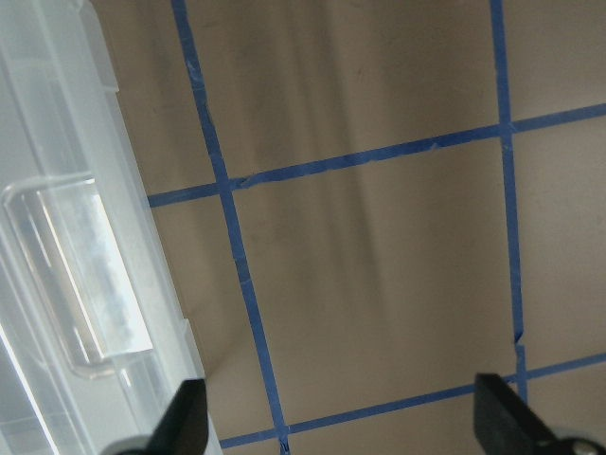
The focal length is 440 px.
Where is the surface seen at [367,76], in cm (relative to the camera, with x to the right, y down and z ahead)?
(5.0, -11.9, 34.8)

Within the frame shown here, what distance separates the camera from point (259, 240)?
0.373 meters

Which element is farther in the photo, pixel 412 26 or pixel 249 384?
pixel 249 384

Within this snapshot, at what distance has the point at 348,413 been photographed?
425 mm

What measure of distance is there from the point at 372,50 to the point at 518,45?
119 millimetres

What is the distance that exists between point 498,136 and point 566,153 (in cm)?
6.5

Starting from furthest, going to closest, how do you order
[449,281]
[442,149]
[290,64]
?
[449,281], [442,149], [290,64]

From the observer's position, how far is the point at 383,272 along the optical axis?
39.1 cm

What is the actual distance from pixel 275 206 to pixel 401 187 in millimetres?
108

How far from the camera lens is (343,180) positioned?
0.367m

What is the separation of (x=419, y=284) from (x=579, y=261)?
15.2cm

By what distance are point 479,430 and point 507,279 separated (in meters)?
0.294

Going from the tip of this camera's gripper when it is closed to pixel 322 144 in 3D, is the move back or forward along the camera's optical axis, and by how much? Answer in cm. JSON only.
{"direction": "forward", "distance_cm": 19.8}

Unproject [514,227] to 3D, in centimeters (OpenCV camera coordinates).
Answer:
(18.6, 0.0, 39.1)

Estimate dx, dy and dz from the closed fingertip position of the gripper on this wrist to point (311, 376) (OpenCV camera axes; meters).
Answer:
(-0.005, 0.081, 0.250)

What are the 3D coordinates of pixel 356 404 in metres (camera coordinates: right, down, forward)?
(0.049, 0.169, 0.423)

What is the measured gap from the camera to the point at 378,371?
0.416 meters

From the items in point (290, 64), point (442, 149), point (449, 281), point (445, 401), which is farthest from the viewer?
point (445, 401)

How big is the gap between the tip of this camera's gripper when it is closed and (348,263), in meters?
0.229

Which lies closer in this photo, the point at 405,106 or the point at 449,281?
the point at 405,106

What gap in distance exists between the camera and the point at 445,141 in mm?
367

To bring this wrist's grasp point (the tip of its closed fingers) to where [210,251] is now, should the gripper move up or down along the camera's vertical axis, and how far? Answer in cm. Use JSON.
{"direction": "up", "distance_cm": 3.7}

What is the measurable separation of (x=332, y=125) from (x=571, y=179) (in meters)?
0.217

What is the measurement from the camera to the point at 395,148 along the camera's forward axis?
1.196 ft

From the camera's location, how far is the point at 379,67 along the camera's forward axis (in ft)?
1.139

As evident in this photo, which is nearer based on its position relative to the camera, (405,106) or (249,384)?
(405,106)

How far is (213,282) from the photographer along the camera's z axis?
379mm
